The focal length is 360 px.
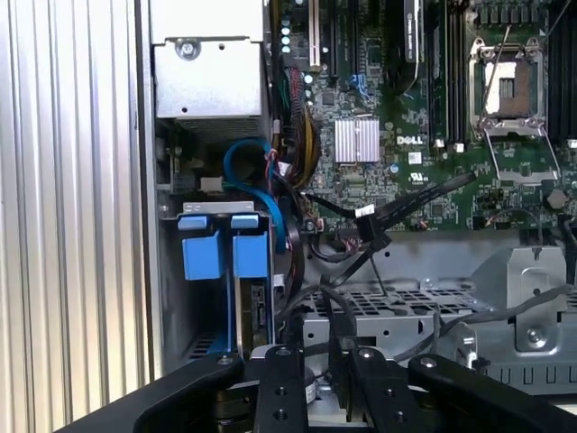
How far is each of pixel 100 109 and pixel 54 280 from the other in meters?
0.19

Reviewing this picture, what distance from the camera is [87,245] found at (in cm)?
37.6

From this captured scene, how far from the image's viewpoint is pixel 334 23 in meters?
0.34

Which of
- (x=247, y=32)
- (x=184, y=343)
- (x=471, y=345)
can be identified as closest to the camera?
(x=247, y=32)

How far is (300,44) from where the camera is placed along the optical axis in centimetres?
34.8

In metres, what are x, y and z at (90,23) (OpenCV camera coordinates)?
(-0.208, -0.207, 0.369)

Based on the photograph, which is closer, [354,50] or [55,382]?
[354,50]

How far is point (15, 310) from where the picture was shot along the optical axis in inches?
14.80

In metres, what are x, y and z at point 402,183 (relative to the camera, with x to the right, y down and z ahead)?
(0.115, -0.037, 0.359)

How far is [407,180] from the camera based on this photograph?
0.36 m

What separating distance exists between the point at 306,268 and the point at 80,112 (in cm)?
28.9

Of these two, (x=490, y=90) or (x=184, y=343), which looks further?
(x=490, y=90)

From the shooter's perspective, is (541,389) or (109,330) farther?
(109,330)

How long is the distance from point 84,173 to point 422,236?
1.191 ft

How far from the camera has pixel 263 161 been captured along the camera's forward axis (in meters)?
0.30

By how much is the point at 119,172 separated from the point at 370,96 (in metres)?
0.27

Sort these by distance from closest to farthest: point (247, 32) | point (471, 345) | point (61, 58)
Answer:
1. point (247, 32)
2. point (471, 345)
3. point (61, 58)

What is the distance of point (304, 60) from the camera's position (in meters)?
0.34

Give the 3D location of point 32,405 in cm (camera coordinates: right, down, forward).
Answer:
(-27.8, 20.0, 38.1)

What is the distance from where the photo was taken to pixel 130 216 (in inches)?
14.85

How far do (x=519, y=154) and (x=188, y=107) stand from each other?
331 millimetres

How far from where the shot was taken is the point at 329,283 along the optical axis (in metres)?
0.36

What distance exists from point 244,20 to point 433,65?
217mm
